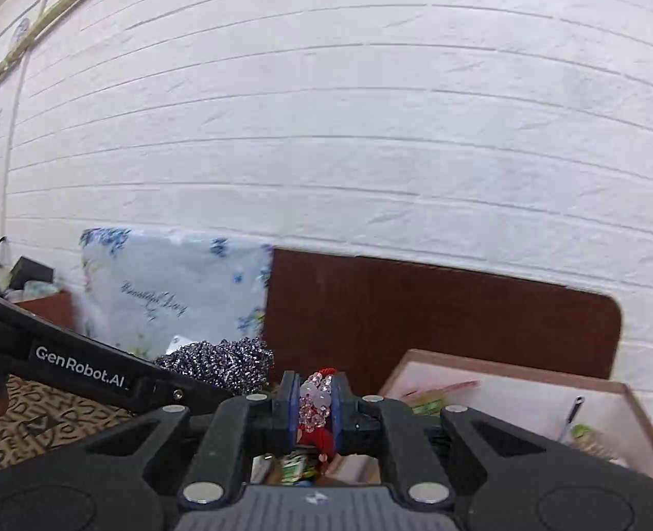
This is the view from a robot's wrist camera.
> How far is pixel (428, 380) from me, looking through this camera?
About 45.6 centimeters.
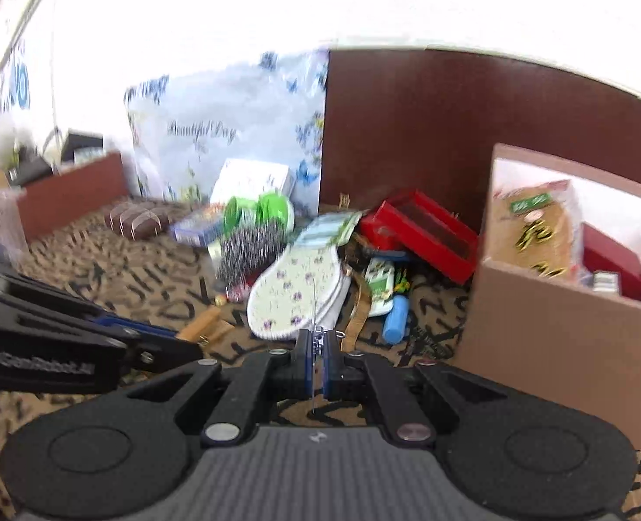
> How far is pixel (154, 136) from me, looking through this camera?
About 56.7 centimeters.
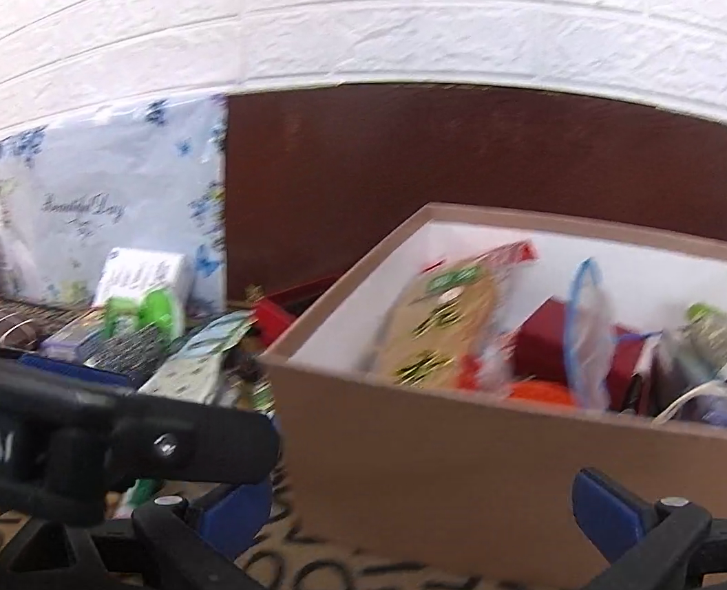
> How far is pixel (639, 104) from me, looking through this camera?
About 35.8 centimeters.
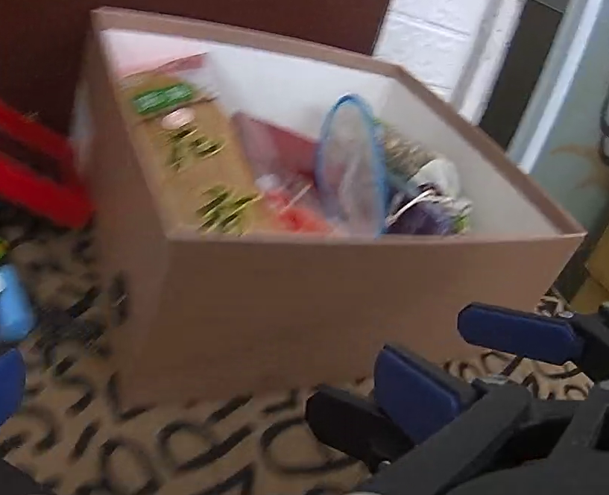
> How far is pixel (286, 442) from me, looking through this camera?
About 29.0 centimeters.
